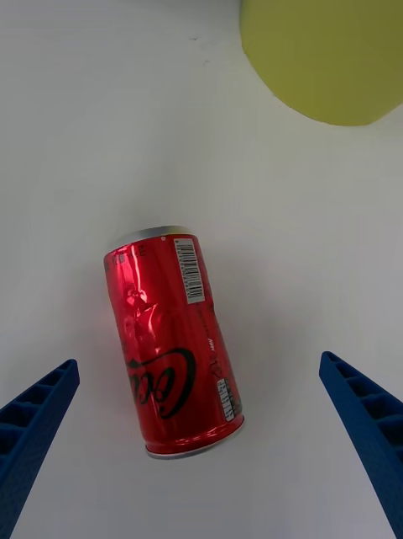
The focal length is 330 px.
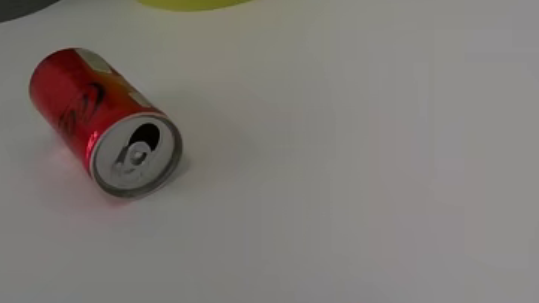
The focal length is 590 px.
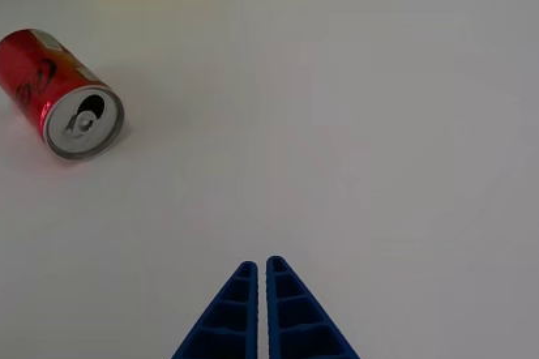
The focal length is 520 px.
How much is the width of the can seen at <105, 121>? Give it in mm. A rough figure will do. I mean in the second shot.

47

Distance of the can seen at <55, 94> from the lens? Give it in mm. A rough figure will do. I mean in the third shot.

303

